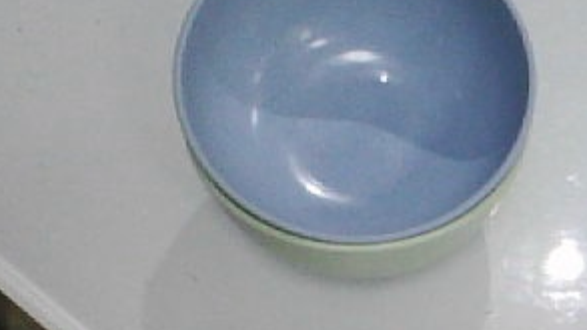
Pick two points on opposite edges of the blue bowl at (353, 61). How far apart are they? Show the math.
Real size ≈ 13.3 cm
Edge pixels: (175, 82), (529, 82)
Size in pixels = 529 - 175 = 354 px
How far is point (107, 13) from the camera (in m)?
0.481
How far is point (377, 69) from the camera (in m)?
0.427
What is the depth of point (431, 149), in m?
0.419
